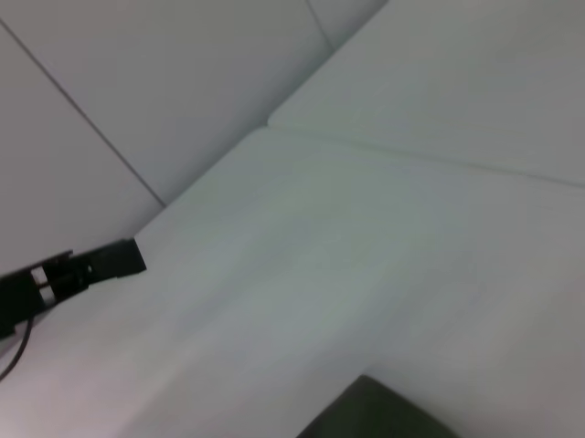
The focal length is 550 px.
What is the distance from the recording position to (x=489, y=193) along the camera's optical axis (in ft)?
1.710

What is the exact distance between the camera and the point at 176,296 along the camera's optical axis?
65.2cm

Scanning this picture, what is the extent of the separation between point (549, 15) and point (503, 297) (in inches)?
16.99

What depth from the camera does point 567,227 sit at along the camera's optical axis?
1.481ft

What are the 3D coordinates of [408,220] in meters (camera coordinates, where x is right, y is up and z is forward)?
(0.109, 0.002, 0.550)

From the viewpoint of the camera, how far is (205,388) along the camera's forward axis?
1.691ft

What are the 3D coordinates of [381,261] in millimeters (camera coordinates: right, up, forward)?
(80, -37, 526)

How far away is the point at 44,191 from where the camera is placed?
76.0 centimetres

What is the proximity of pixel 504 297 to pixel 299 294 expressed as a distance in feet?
0.648

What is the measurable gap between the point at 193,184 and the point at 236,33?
24.0 centimetres

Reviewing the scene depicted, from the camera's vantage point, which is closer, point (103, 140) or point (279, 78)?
point (103, 140)

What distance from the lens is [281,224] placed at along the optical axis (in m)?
0.653

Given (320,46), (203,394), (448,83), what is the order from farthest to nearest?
(320,46) > (448,83) > (203,394)

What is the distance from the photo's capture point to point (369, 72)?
2.698ft

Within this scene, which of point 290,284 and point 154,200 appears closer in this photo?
point 290,284

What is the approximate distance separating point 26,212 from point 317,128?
0.412 meters

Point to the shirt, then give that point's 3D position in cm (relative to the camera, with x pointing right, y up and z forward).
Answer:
(375,415), at (5.5, -13.7, 39.4)

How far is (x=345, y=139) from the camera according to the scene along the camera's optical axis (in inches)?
28.35
